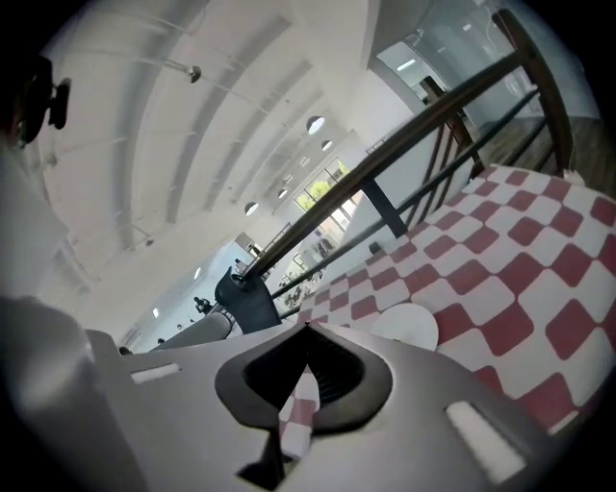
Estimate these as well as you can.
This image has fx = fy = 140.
depth to the surface at [268, 307] ... 64.0 centimetres
closer to viewer the surface at [322, 312] vs the surface at [227, 132] ... The surface at [322, 312]
greater camera distance (the surface at [361, 328], the surface at [178, 204]) ... The surface at [178, 204]
